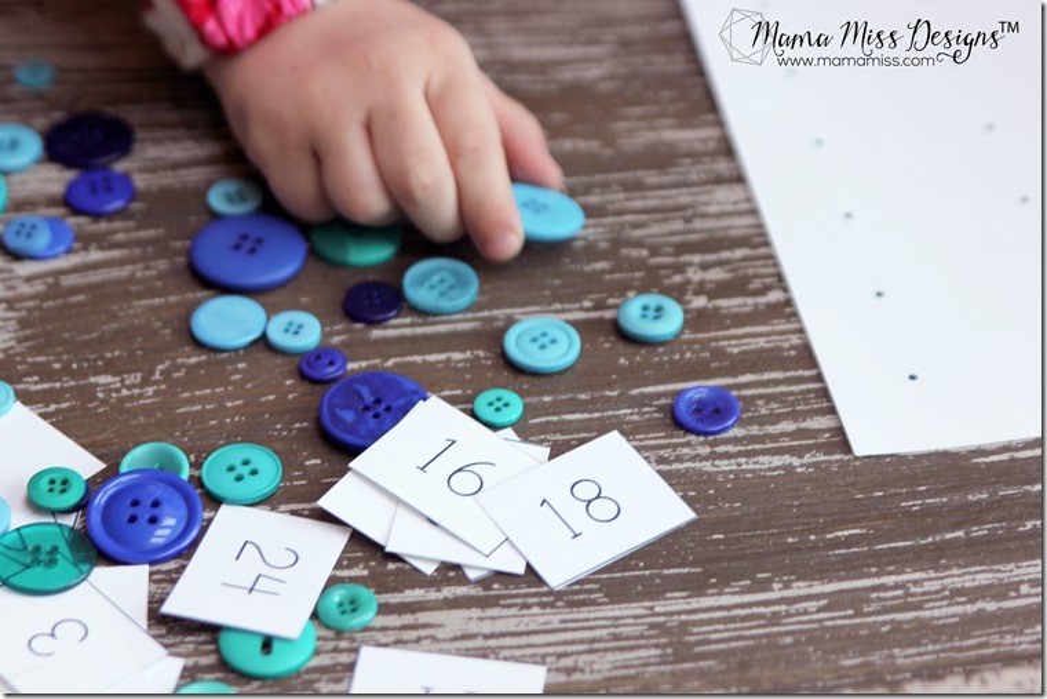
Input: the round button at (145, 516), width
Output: 1.1 inches
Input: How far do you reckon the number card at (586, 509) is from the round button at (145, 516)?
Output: 4.1 inches
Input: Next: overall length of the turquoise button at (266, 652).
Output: 0.9 inches
